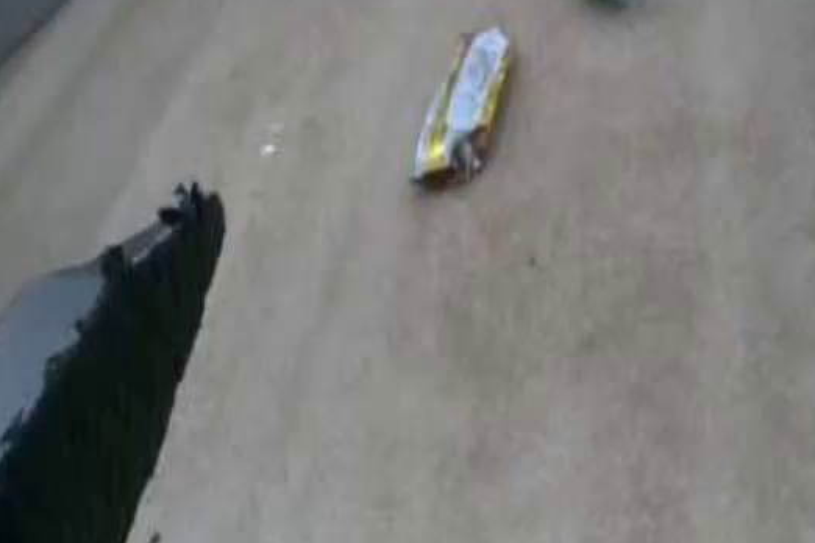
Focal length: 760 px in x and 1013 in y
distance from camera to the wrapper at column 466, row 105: 0.71 m
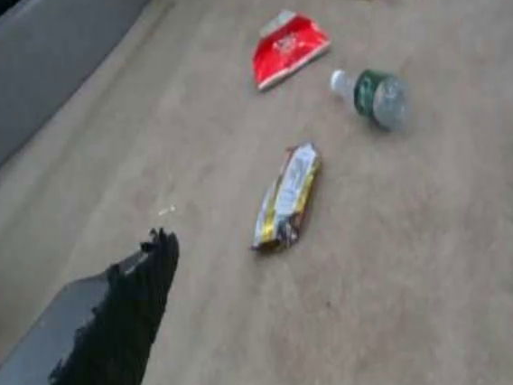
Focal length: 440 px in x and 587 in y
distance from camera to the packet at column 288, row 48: 0.90 m
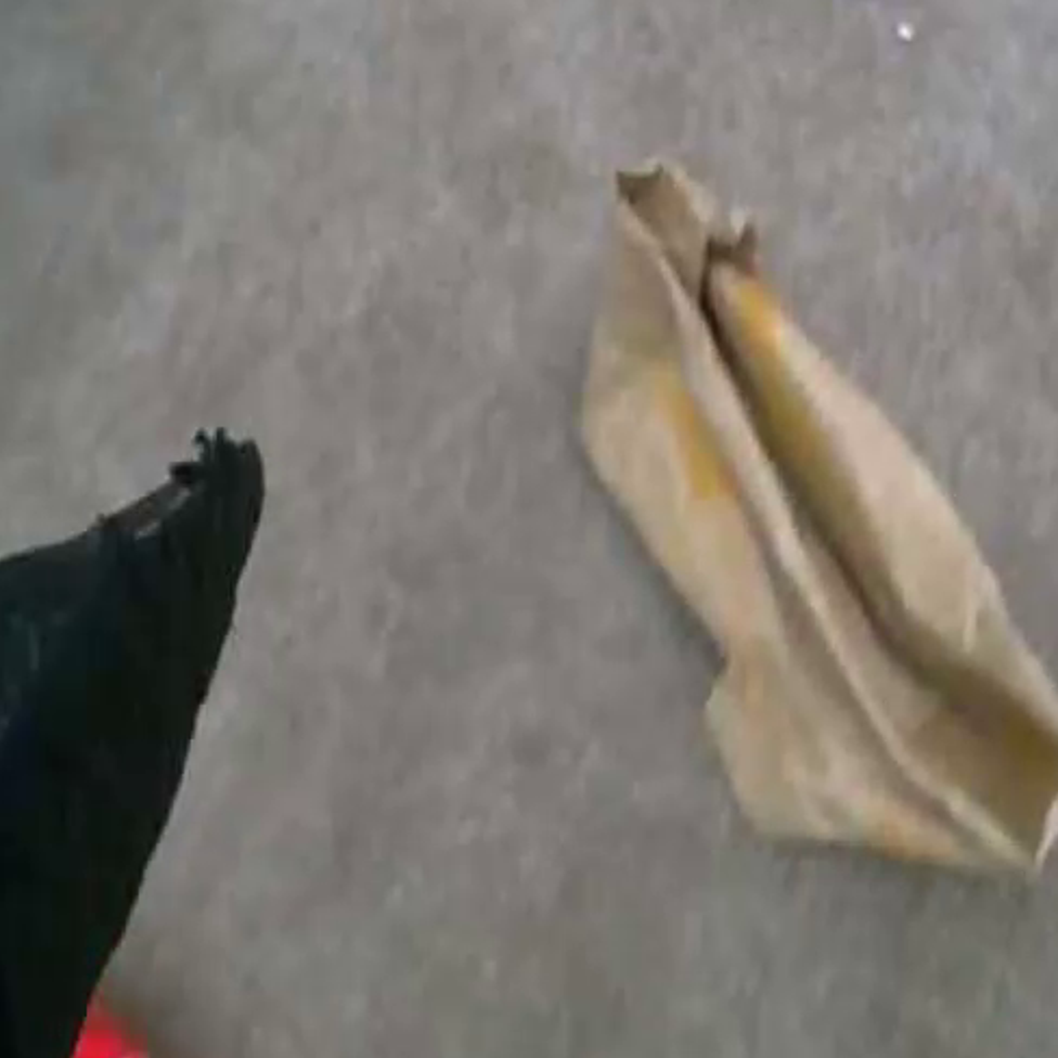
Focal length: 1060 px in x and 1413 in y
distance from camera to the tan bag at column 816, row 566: 0.30 m
